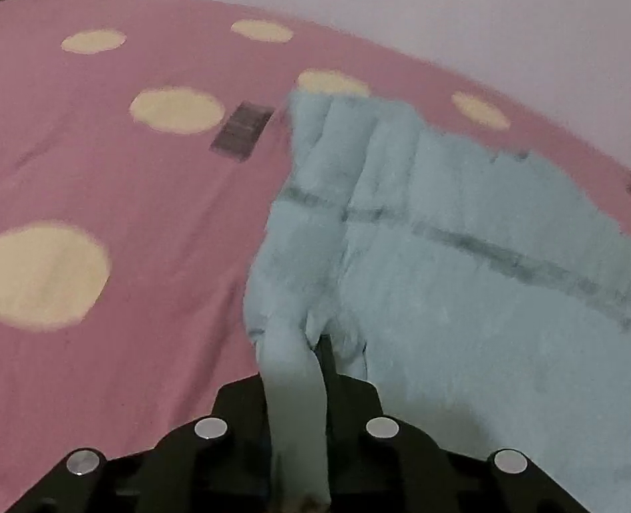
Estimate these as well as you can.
| the spot at 220,155 z-depth (inches) | 15.5 |
| the spot at 222,279 camera distance (inches) | 11.6 |
| dist the spot at 515,320 to the spot at 552,29 (inches) | 27.2 |
| sensor-to-spot at 278,35 distance (inches) | 26.2 |
